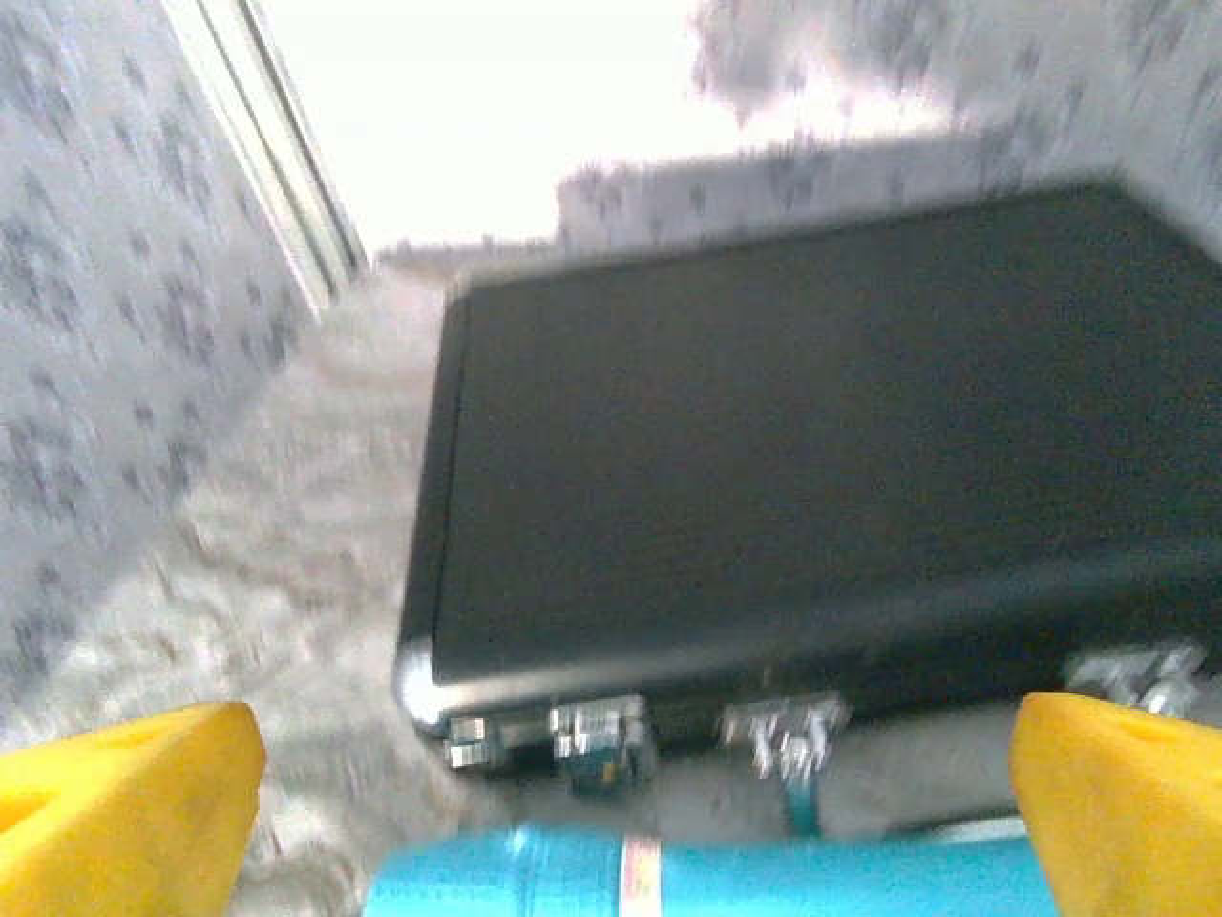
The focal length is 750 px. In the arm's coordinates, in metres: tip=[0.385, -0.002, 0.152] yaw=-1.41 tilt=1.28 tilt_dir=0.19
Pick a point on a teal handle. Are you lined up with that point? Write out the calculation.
Teal handle: pixel (527, 870)
Spot straight below the gripper: below the image
Offset right in the image ≈ -0.036 m
Offset up in the image ≈ 0.020 m
Image right, in the arm's axes = (cos(yaw), sin(yaw)) = (cos(-1.41), sin(-1.41)) = (0.160, -0.987)
Image up, in the arm's axes = (-sin(yaw), cos(yaw)) = (0.987, 0.160)
Move = offset right * image right + offset up * image up = -0.036 * (0.160, -0.987) + 0.020 * (0.987, 0.160) = (0.014, 0.039) m
Goal = tip + move = (0.385, -0.002) + (0.014, 0.039) = (0.399, 0.037) m
Distance to move = sqrt(0.014^2 + 0.039^2) = 0.041 m
Lined up (within 0.02 m)? 0.041 >= 0.02, so no
